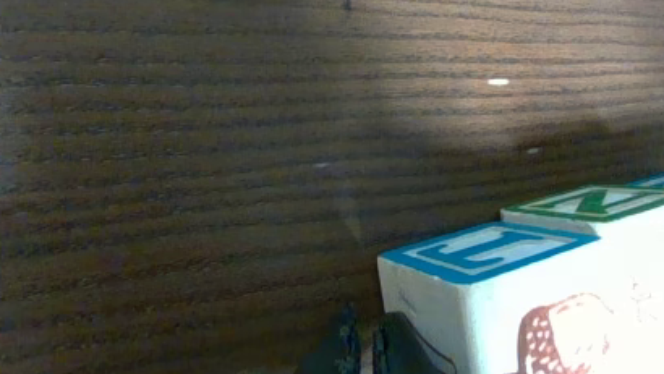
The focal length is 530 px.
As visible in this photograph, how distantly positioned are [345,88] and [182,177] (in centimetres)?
3.4

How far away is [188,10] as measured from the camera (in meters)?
0.09

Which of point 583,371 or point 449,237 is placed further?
point 449,237

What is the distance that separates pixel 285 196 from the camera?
0.10m

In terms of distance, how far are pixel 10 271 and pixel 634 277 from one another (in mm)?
101

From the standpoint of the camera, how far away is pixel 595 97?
0.407ft

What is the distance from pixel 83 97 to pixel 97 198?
0.052 ft

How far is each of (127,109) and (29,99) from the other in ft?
0.04

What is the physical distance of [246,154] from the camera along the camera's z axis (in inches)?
3.67

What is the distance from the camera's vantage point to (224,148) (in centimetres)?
9.2

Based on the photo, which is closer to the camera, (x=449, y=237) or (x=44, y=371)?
(x=44, y=371)

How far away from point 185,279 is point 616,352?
2.89 inches

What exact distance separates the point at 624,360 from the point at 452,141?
51mm

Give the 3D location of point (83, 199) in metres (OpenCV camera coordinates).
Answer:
(-0.038, 0.002, 0.084)

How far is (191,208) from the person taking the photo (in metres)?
0.09

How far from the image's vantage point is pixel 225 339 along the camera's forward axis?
0.307ft

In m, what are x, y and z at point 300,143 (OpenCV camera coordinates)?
(-0.006, -0.008, 0.097)

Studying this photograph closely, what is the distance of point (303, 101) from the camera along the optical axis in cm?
9.7

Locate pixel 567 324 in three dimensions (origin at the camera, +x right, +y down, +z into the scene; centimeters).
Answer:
(3.8, 2.2, 8.3)

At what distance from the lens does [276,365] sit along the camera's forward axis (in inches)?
3.82
